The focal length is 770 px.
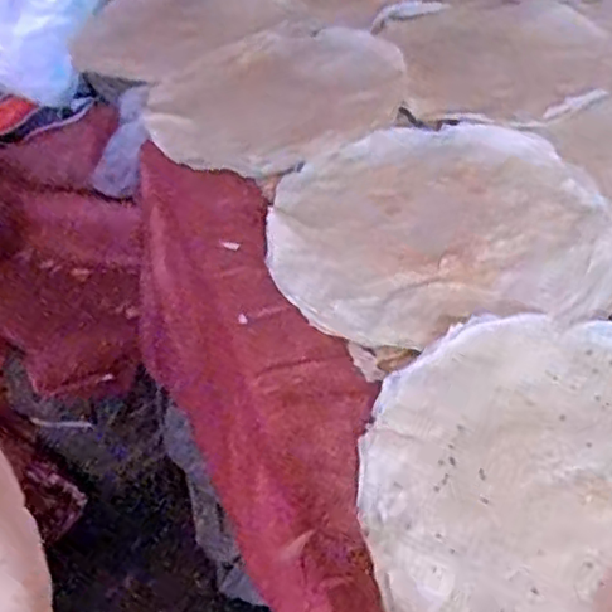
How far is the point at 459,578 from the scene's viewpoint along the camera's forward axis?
522 millimetres

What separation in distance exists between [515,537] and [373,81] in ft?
2.24

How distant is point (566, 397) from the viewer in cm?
64.1

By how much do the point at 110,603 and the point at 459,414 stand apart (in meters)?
1.00

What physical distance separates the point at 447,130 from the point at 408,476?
0.51 metres

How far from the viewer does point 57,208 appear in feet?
4.71

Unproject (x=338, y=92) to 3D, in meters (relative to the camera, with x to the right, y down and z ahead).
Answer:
(0.043, -0.288, 1.036)

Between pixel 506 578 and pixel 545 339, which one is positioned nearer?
pixel 506 578

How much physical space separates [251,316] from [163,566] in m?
0.83

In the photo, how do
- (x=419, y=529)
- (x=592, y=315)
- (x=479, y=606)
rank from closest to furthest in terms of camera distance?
(x=479, y=606)
(x=419, y=529)
(x=592, y=315)

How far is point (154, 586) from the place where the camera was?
4.546 ft

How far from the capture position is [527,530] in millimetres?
547

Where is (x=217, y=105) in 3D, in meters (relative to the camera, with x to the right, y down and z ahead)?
(-0.123, -0.278, 1.068)

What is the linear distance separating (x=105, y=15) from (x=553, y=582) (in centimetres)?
130.3

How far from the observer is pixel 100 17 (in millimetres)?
1448

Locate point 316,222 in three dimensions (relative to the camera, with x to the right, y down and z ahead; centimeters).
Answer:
(1.2, -9.1, 83.7)

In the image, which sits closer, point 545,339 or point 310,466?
point 310,466

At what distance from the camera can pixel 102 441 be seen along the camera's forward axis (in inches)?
52.98

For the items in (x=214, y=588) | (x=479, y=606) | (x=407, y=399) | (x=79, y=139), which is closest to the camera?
(x=479, y=606)

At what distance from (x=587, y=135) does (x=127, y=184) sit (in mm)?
612

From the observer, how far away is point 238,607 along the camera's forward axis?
133.7 cm

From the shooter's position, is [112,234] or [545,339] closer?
[545,339]

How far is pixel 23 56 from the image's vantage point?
1444 millimetres
